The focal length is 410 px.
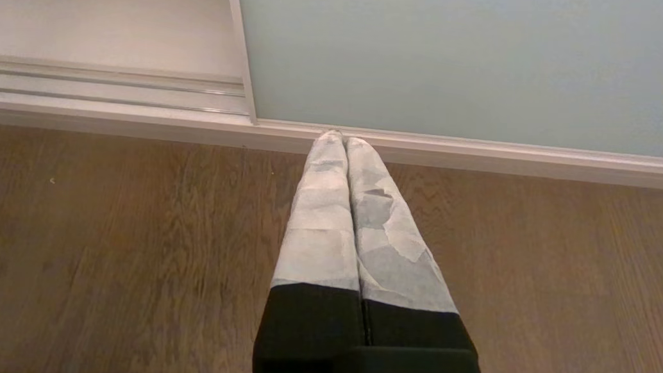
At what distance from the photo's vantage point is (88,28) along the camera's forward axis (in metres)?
0.789

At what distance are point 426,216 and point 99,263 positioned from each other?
592 millimetres

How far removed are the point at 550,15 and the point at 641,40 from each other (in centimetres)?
12.9

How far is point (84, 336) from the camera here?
0.640 metres

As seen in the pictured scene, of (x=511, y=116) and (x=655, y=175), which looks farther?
(x=655, y=175)

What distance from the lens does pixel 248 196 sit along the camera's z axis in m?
0.765

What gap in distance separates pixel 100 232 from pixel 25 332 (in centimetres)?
19.0

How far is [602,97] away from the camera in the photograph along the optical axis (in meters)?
0.619

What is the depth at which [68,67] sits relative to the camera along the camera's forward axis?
2.472 feet

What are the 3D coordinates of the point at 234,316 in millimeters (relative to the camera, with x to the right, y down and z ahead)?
(-163, 216, 678)

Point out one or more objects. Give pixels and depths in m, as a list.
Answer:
- floor [84, 247]: 0.695 m

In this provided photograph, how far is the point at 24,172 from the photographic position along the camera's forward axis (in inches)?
28.98

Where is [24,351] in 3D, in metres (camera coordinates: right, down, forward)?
(-0.487, 0.262, 0.621)

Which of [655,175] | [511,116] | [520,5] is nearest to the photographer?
[520,5]

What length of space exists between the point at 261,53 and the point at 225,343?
45.7cm

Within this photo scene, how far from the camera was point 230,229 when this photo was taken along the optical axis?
0.736 metres

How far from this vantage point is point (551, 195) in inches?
32.59
